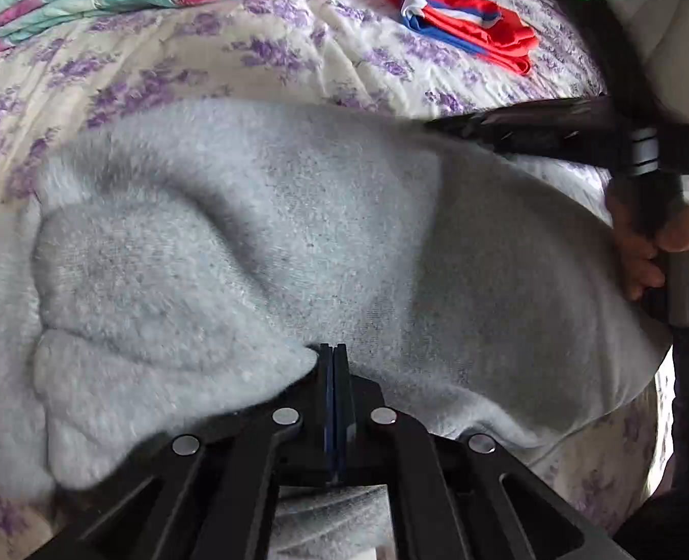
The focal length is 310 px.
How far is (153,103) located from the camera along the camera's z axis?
0.130 meters

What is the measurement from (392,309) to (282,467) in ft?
0.283

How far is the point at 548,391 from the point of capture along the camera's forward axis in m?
0.138

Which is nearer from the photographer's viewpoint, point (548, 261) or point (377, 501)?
point (377, 501)

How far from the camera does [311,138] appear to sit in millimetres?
132

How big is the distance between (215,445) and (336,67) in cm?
23.4

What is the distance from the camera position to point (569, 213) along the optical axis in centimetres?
17.2

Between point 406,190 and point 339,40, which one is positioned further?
point 339,40

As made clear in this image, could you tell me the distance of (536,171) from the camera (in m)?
0.195

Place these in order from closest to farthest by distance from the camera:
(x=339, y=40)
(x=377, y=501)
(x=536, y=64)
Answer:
(x=377, y=501)
(x=339, y=40)
(x=536, y=64)

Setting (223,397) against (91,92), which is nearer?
(223,397)

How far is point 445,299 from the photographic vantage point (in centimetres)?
14.4

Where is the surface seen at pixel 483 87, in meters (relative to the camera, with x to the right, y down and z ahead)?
(0.141, -0.191, 0.248)

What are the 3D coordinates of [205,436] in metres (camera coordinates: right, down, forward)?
(-0.037, 0.043, 0.071)

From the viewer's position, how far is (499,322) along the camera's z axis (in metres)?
0.146

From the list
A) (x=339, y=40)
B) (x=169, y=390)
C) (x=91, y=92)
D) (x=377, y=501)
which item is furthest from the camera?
(x=339, y=40)

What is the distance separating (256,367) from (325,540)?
70 millimetres

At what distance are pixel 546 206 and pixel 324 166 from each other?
145mm

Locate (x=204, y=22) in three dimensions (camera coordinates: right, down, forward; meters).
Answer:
(-0.104, -0.199, 0.162)

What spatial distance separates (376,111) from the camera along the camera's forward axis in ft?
0.611

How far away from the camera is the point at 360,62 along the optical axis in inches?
8.01

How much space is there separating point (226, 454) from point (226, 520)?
0.084ft

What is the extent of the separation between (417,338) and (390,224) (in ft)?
0.175
